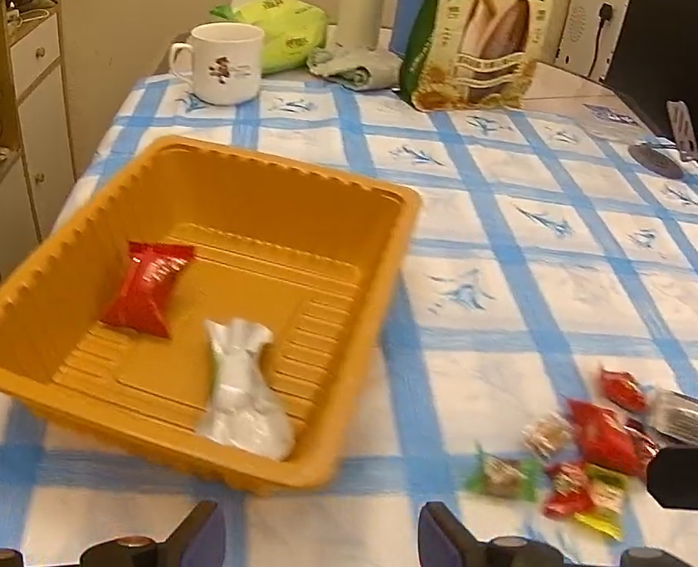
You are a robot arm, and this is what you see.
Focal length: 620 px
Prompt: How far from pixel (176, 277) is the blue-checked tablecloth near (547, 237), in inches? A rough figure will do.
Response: 13 inches

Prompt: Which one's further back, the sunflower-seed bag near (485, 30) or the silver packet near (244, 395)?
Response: the sunflower-seed bag

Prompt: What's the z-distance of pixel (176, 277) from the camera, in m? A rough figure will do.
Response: 0.41 meters

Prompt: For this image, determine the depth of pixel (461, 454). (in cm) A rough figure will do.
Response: 35 centimeters

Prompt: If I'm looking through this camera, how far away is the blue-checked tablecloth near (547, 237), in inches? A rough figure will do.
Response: 22 inches

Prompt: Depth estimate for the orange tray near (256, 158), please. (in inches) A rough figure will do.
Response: 18 inches

